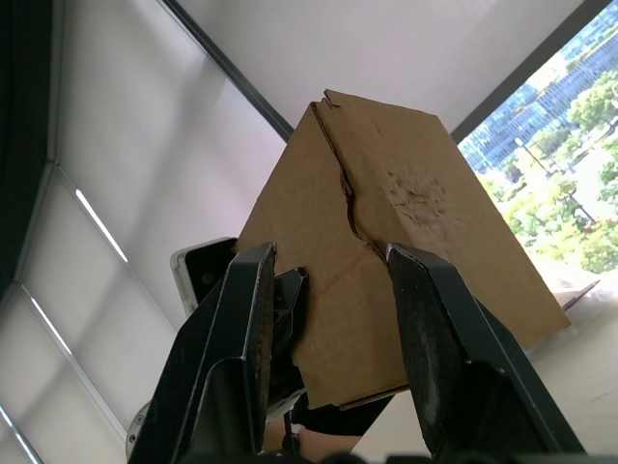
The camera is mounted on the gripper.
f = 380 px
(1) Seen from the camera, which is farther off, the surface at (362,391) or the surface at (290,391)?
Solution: Of the surface at (362,391) and the surface at (290,391), the more remote from the camera is the surface at (290,391).
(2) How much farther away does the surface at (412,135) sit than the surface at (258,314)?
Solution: Behind the surface at (258,314), at a greater camera distance, sits the surface at (412,135), by 0.080m.
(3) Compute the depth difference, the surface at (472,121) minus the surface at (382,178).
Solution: Subtracting the depth of the surface at (382,178) from that of the surface at (472,121) gives 0.670m.
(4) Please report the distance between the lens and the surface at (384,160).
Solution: In this image, the depth of the surface at (384,160) is roughly 0.126m.
